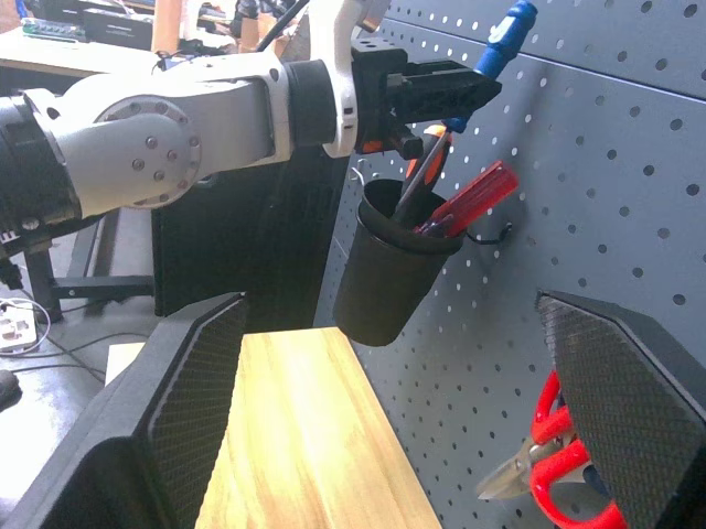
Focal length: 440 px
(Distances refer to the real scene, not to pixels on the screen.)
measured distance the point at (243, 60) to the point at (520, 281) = 22.3 cm
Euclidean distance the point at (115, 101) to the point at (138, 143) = 2.0 cm
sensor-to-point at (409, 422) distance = 45.4 cm
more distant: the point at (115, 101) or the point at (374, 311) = The point at (374, 311)
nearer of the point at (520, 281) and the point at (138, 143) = The point at (138, 143)
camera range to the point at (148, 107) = 20.1 cm
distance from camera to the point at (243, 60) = 23.2 cm
